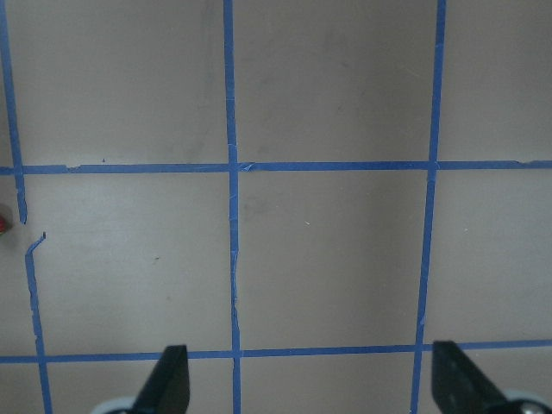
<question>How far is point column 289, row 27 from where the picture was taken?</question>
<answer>Depth: 43.4 centimetres.</answer>
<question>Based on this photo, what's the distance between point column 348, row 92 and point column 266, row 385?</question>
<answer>Just about 37.9 centimetres.</answer>
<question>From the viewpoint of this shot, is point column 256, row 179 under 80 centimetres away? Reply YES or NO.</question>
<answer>YES</answer>
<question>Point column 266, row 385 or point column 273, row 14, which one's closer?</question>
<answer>Point column 273, row 14 sits closer.</answer>
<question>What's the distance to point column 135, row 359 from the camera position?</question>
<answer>Looks like 50.3 centimetres.</answer>
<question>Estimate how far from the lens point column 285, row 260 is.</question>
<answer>Around 48.7 centimetres.</answer>
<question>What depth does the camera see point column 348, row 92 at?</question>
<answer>Looks like 45.1 centimetres.</answer>
